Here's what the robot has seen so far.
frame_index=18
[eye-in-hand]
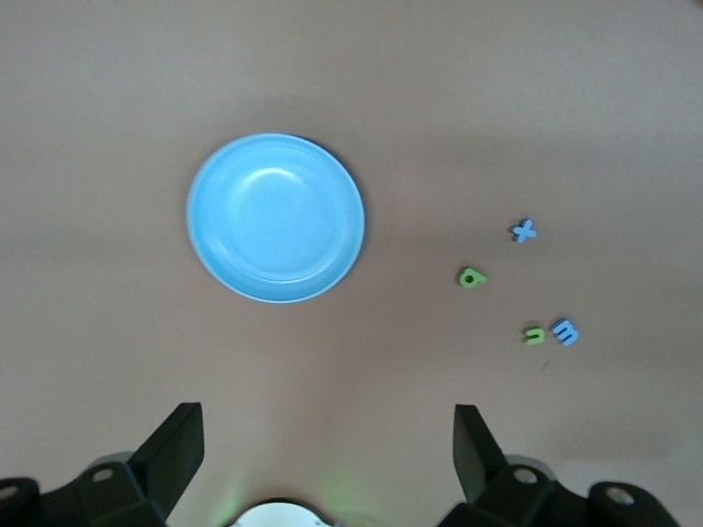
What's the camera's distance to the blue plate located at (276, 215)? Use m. 0.506
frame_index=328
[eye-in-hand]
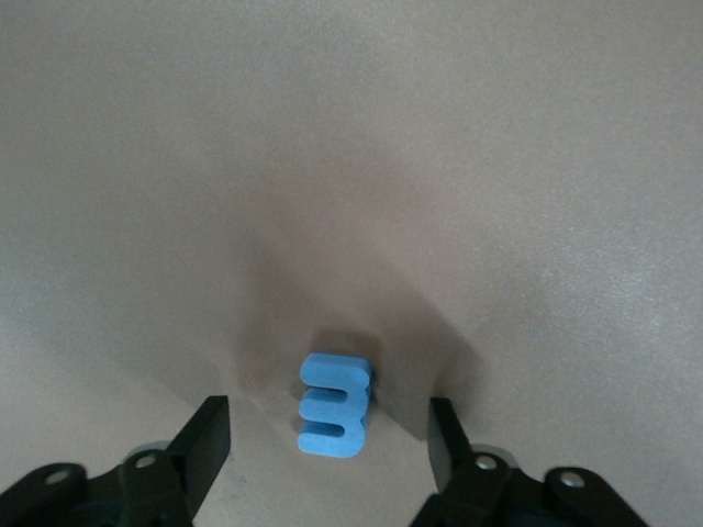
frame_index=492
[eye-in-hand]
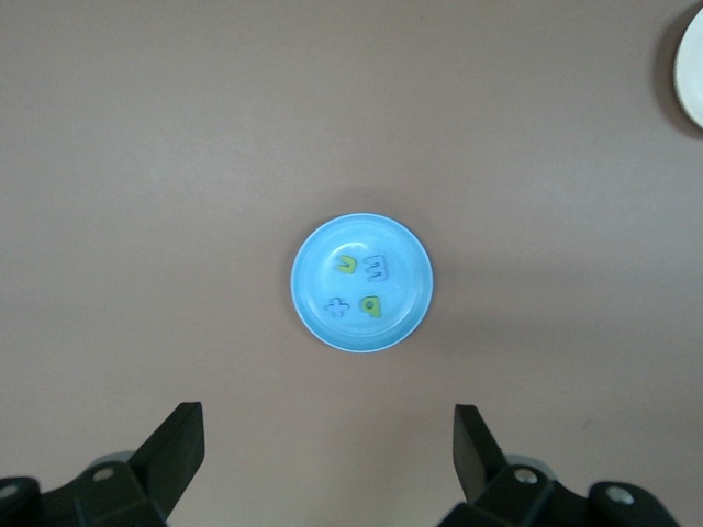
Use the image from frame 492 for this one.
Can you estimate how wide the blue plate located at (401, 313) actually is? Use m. 0.202
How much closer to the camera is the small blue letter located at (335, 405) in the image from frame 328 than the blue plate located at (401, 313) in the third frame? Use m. 0.485
